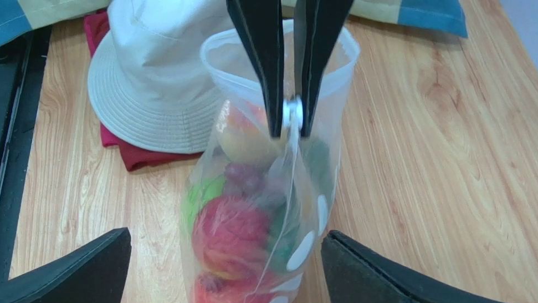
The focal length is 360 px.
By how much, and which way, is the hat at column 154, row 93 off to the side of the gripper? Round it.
0.07 meters left.

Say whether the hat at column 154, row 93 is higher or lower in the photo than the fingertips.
Higher.

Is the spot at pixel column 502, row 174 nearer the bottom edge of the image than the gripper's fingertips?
No.

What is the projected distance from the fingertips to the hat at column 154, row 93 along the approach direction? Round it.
0.24 meters.

